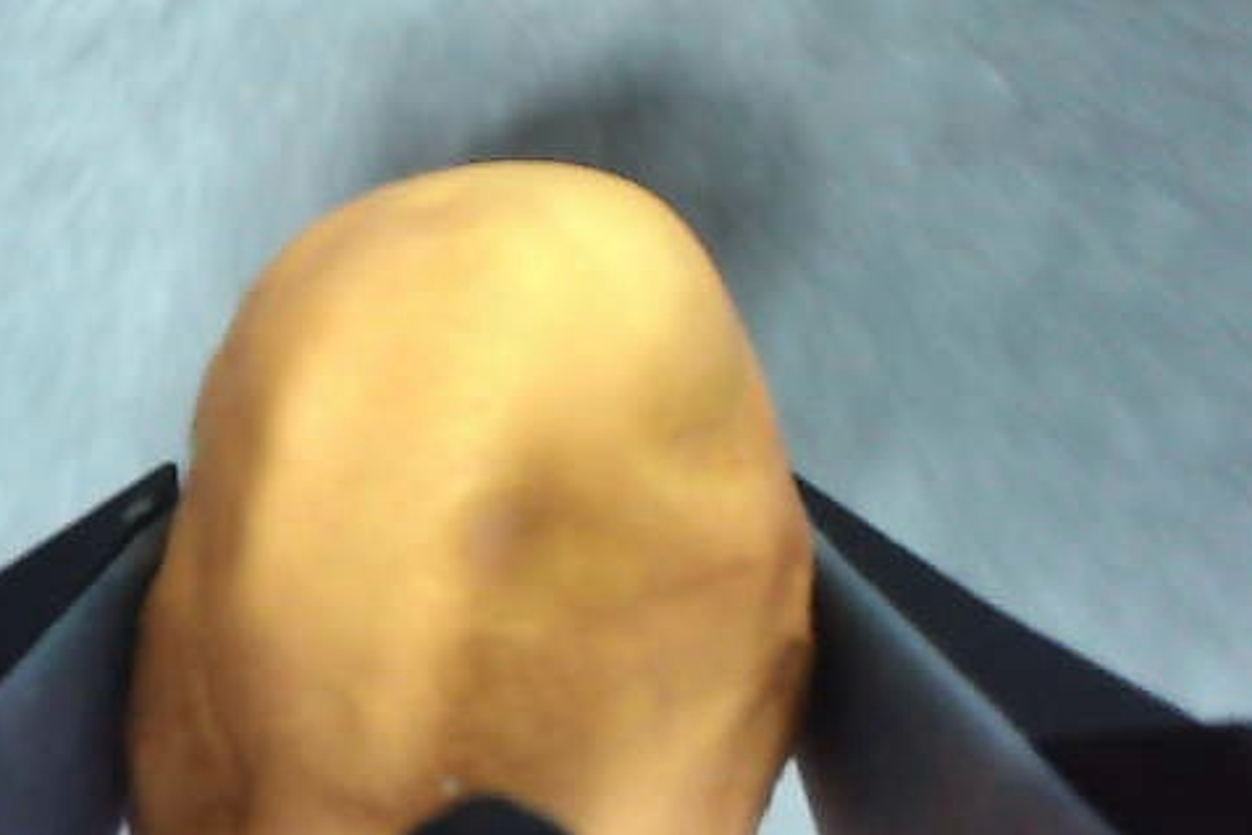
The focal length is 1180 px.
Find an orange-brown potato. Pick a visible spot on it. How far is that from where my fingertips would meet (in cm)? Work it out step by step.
Where the fingertips would meet: pixel (468, 495), depth ≈ 13.4 cm
Orange-brown potato: pixel (492, 534), depth ≈ 8.2 cm
Ahead = object depth − fingertip depth = 8.2 − 13.4 = -5.2 cm
Right of the fingertips ≈ 0.2 cm
Down from the fingertips ≈ -0.7 cm
Straight-line distance = √(ahead² + right² + down²) = √((-5.2)² + 0.2² + (-0.7)²) = 5.3 cm
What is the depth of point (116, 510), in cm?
11.4
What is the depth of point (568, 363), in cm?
8.8
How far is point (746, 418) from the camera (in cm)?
9.7
